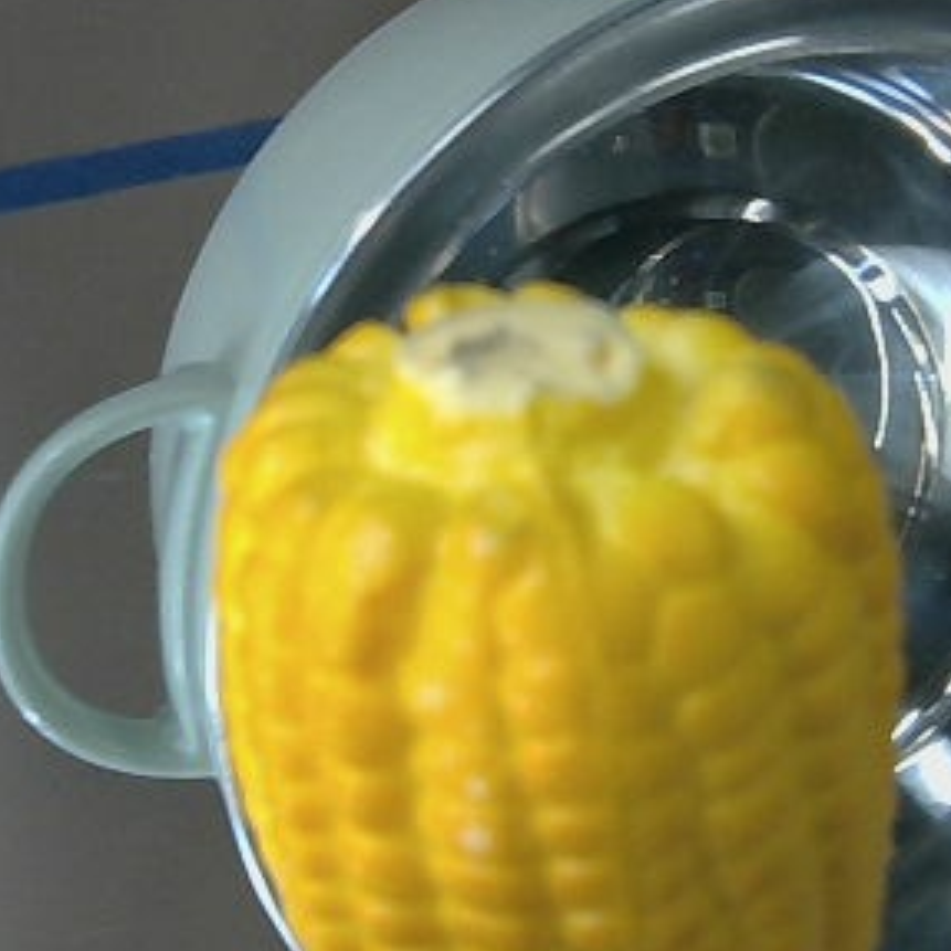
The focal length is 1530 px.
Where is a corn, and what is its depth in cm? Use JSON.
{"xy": [558, 578], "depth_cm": 10.4}
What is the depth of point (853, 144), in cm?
34.5
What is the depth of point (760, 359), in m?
0.116
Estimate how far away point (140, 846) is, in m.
0.415
